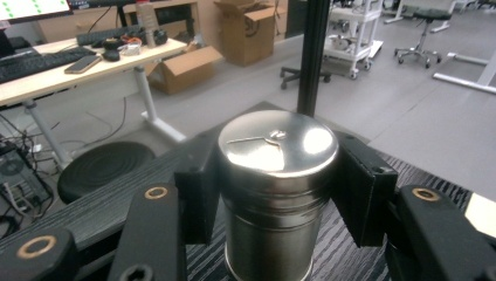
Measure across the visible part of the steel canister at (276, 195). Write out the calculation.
Actual size ~ 3.2 cm
Edge pixels: (222, 195), (329, 195)
Size in pixels = 329 - 222 = 107 px
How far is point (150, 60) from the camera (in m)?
1.137
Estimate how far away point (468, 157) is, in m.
1.512
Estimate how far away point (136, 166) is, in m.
0.884
